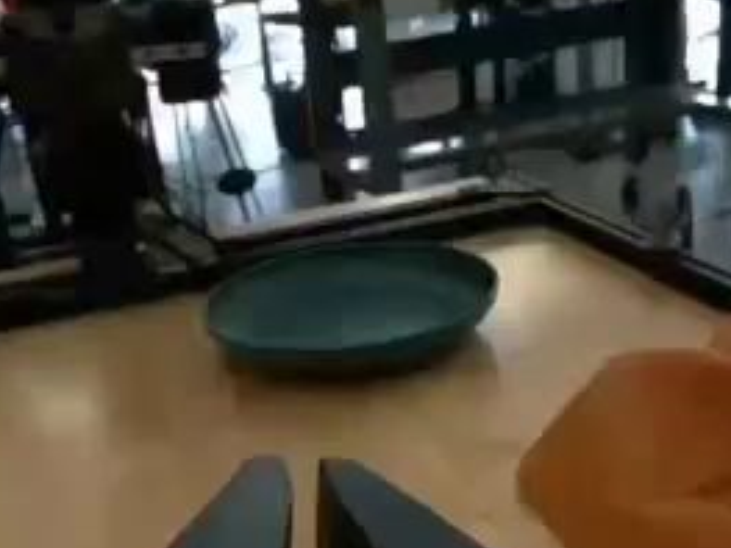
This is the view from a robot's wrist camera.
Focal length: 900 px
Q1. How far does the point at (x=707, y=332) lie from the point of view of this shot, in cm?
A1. I'd estimate 59.4 cm.

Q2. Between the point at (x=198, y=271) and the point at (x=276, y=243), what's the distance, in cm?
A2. About 10.2 cm, straight-line.

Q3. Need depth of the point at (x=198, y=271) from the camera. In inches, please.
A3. It's about 31.2 in away.

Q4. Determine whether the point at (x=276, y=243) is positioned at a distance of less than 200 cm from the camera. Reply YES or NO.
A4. YES

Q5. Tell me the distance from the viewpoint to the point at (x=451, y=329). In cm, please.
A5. About 59.8 cm.

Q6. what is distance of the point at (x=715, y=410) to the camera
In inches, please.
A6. It's roughly 15.7 in from the lens.

